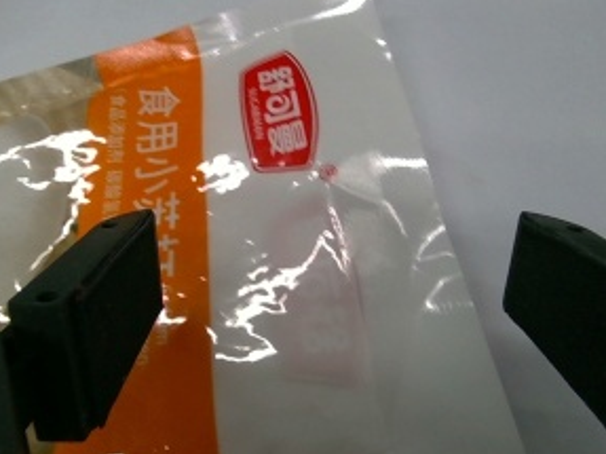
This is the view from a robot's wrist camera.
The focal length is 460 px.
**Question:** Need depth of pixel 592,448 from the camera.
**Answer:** About 10.8 centimeters.

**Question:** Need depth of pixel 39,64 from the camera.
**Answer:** About 18.7 centimeters.

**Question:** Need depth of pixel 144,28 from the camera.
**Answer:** About 19.1 centimeters.

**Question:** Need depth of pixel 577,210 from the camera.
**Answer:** About 13.6 centimeters.

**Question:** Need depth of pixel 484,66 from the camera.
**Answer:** About 16.4 centimeters.

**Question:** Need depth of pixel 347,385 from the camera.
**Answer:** About 11.6 centimeters.

